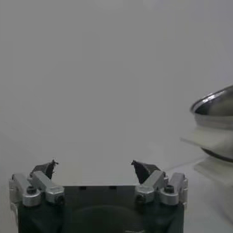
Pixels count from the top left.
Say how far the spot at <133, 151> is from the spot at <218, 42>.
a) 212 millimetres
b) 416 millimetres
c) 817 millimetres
b)
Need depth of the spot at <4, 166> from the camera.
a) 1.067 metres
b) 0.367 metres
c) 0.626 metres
c)
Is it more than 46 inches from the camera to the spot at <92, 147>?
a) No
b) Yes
a)
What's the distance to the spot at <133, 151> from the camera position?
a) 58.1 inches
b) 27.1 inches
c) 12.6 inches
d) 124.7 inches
b)
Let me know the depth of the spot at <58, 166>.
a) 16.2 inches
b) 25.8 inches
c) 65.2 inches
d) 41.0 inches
b)
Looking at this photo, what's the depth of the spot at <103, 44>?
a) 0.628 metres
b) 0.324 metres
a)
